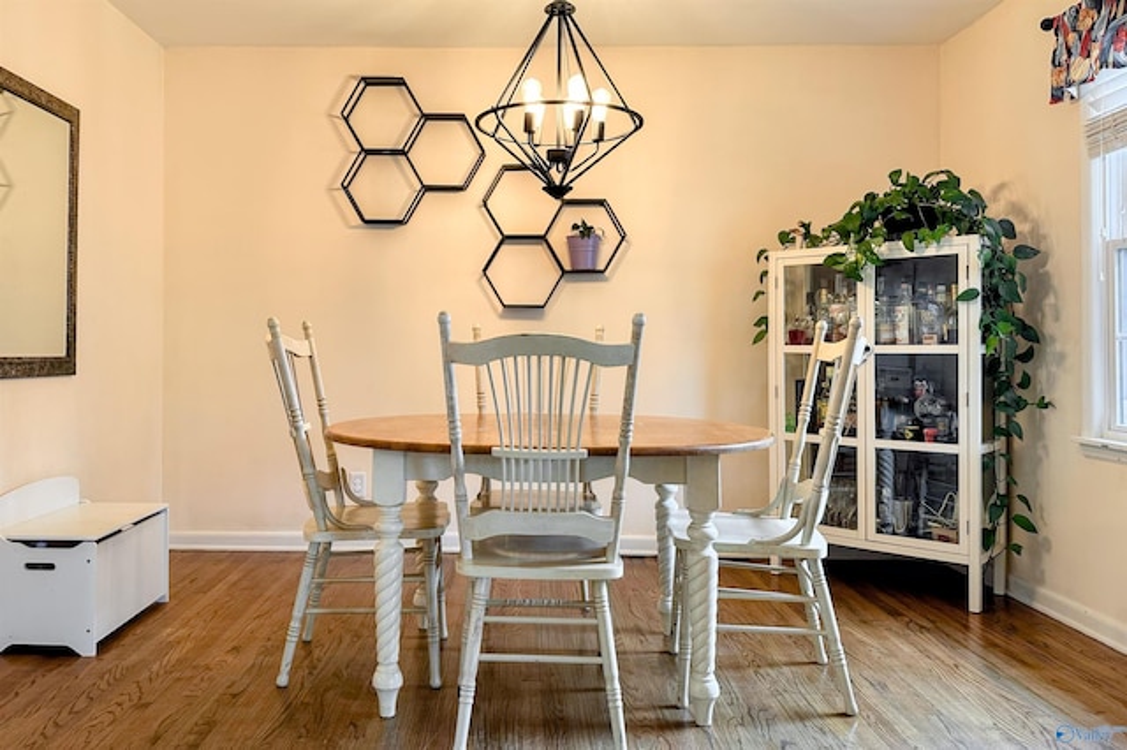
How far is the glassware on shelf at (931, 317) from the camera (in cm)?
293.8
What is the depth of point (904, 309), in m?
2.986
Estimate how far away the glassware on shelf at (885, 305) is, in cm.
300.4
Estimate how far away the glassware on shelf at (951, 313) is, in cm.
286.5
